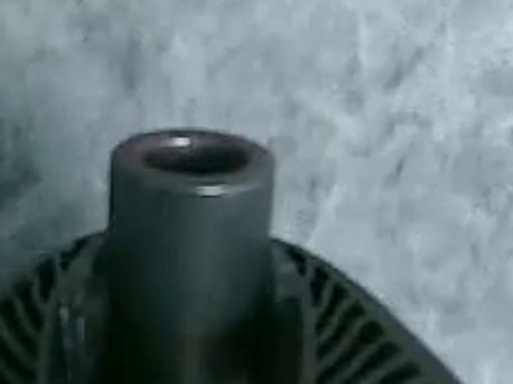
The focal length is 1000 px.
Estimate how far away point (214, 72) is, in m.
0.197
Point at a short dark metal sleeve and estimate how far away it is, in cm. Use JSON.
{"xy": [192, 318], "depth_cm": 10.9}
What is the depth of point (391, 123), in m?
0.199
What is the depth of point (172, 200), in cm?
10.7
